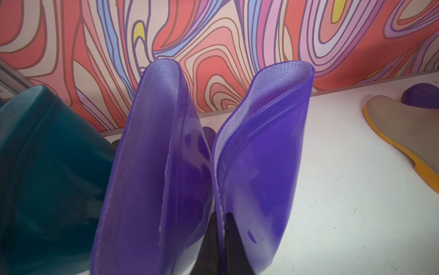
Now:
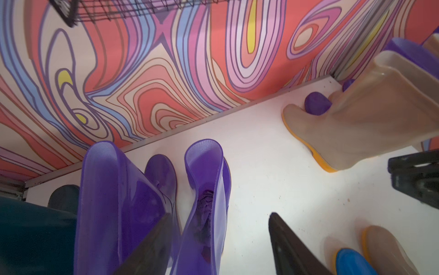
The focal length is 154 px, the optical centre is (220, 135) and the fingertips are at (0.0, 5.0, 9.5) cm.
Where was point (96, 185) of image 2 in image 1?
[150, 107]
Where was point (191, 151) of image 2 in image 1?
[264, 77]
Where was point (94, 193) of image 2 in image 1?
[147, 113]
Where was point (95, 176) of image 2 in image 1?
[150, 98]
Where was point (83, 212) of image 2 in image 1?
[132, 121]
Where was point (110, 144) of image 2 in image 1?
[172, 68]
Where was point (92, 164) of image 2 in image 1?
[150, 84]
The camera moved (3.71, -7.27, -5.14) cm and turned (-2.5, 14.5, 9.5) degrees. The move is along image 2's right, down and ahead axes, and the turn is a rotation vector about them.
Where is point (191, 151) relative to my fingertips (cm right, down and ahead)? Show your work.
Match in image 1: (264, 77)
Lens distortion: small
Corrected for the turn = (264, 77) rotated by (2.5, -14.5, -9.5) degrees = (214, 68)
Disparity in y = 68 − 151 = -83 px
Pixels from centre = 68 − 135 = -67 px
Depth = (focal length × move down − pixels from centre × move ahead) / disparity = (154 × (-7.27) − (-67) × (-5.14)) / (-83) = (-1119.58 − 344.38) / (-83) = -1463.96 / (-83) = 17.6 cm
Right of the camera = (x − centre x) × depth / focal length = (191 − 220) × 17.6 / 154 = -3.3 cm
Down from the camera = (y − centre y) × depth / focal length = (151 − 135) × 17.6 / 154 = 1.8 cm
Offset = (right, down, depth) − fingertips = (-3.3, 1.8, 17.6) − (0.0, 5.0, 9.5) = (-3.3, -3.2, 8.1) cm
Between the fingers? no
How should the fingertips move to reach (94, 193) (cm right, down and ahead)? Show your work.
Match in image 1: (147, 113)
Lens distortion: small
Corrected for the turn = (147, 113) rotated by (2.5, -14.5, -9.5) degrees = (87, 120)
Disparity in y = 120 − 193 = -73 px
Pixels from centre = 120 − 135 = -15 px
Depth = (focal length × move down − pixels from centre × move ahead) / disparity = (154 × (-7.27) − (-15) × (-5.14)) / (-73) = (-1119.58 − 77.1) / (-73) = -1196.68 / (-73) = 16.4 cm
Right of the camera ≈ -13.5 cm
Down from the camera ≈ 5.9 cm
Offset = (right, down, depth) − fingertips = (-13.5, 5.9, 16.4) − (0.0, 5.0, 9.5) = (-13.5, 0.9, 6.9) cm
Between the fingers? no
